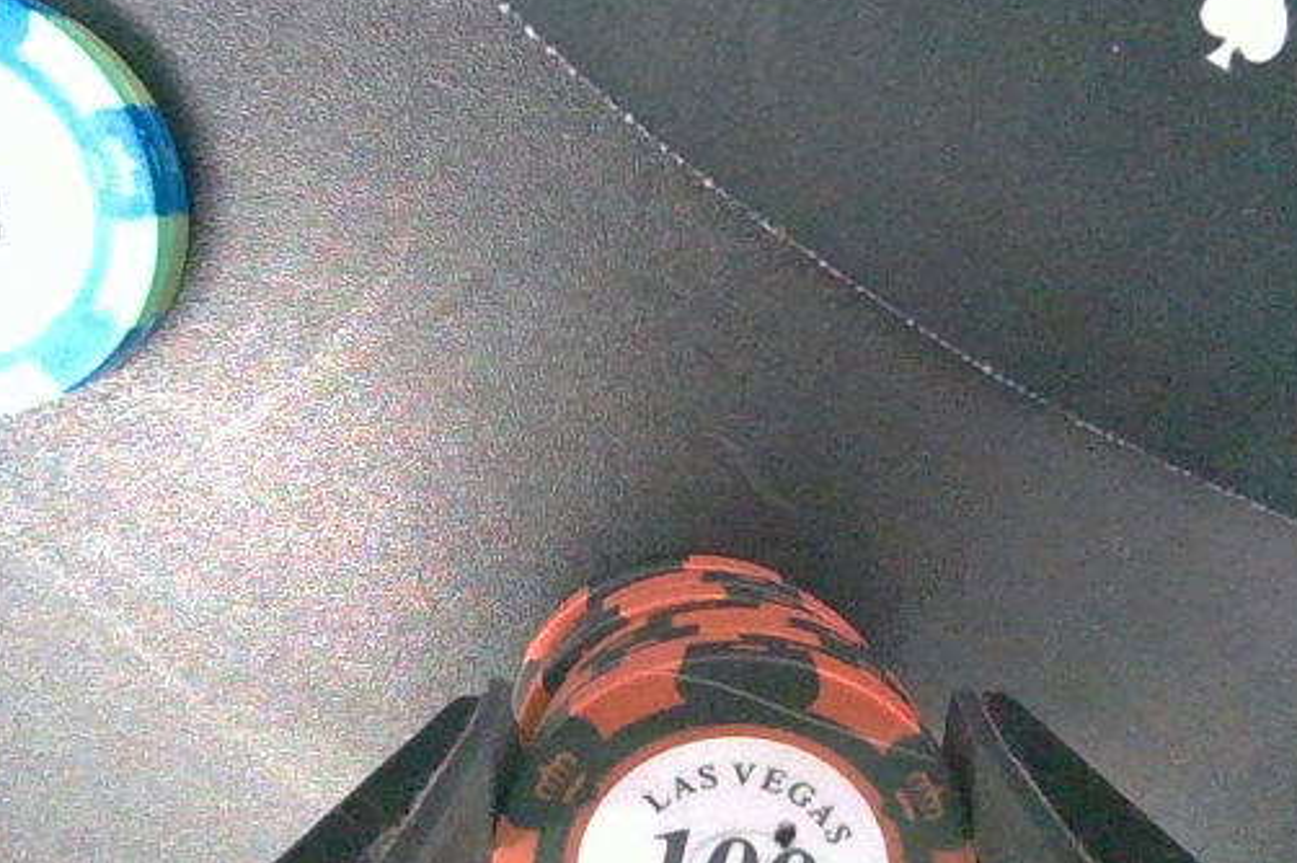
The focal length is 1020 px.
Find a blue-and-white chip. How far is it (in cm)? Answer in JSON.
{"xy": [37, 205], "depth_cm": 9.1}
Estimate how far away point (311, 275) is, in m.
0.10
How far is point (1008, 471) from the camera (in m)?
0.10
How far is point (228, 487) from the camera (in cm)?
10.5
